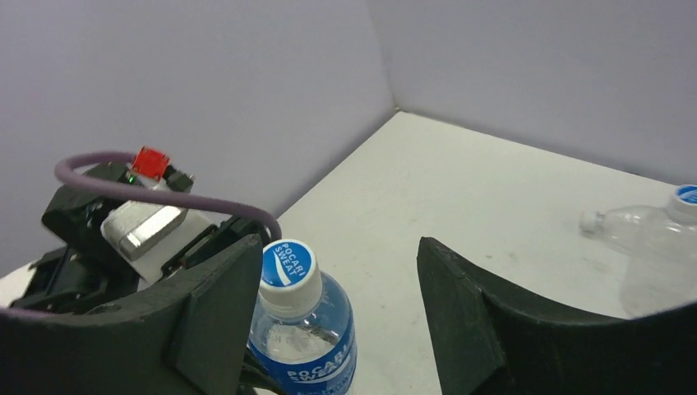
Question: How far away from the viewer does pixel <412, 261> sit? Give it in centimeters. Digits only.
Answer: 64.8

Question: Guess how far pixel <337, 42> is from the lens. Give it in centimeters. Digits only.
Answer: 80.2

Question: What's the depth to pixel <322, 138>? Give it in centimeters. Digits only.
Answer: 87.4

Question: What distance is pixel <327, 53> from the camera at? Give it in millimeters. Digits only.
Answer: 797

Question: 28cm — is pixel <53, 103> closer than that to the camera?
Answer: no

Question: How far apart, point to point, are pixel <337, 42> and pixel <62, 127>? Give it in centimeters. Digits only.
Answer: 54.8

